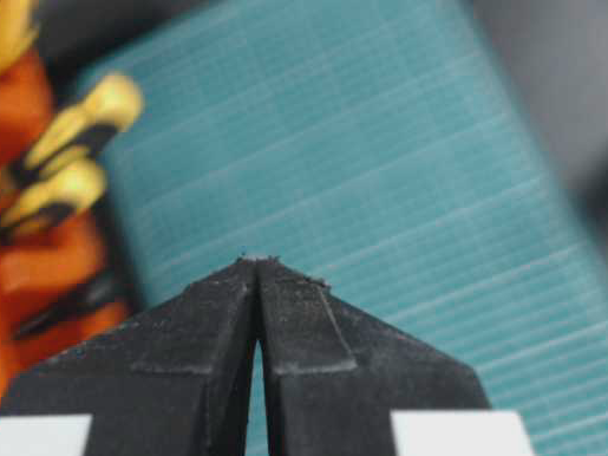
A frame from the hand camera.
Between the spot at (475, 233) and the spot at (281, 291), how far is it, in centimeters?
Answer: 40.0 cm
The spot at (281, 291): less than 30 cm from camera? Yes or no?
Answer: yes
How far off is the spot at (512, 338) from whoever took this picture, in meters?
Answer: 0.480 m
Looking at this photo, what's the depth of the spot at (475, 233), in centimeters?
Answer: 50.3 cm
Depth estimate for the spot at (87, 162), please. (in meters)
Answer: 0.398 m
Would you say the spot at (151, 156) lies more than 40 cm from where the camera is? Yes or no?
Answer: yes
